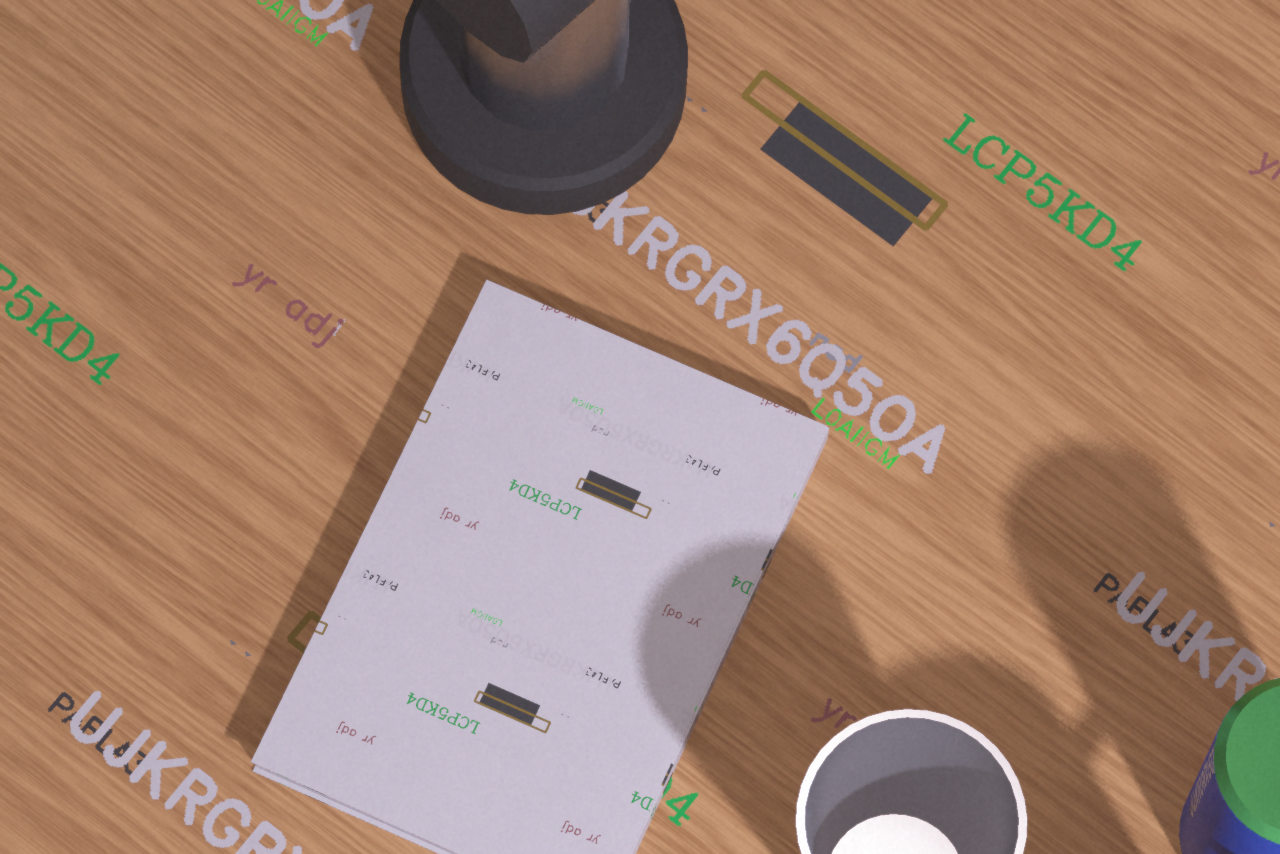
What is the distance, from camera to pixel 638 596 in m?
2.105

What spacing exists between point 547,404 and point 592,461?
30mm

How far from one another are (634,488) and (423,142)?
169 millimetres

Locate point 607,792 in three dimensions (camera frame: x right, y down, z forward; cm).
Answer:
(-1.3, 14.2, 207.9)

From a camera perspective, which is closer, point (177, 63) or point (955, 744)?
point (955, 744)

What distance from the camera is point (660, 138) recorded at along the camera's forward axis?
2.151 metres

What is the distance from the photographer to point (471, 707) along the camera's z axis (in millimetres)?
2089

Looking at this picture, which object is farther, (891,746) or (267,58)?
(267,58)

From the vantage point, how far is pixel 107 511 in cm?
212.8

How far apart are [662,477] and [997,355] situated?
14.8cm

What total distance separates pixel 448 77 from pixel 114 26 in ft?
0.482

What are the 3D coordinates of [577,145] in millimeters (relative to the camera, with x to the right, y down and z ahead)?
(-25, -113, 2143)

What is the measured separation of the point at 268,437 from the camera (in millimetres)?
2139

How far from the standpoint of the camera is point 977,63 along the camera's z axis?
7.200 feet

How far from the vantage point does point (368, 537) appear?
83.08 inches

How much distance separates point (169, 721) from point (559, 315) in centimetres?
22.5

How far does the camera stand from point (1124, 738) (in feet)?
6.907

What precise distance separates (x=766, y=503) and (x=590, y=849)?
0.157 metres

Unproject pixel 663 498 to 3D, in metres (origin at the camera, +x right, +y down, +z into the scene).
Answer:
(0.009, 0.028, 2.117)

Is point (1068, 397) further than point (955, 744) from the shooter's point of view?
Yes

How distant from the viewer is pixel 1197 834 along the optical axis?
2.044 metres
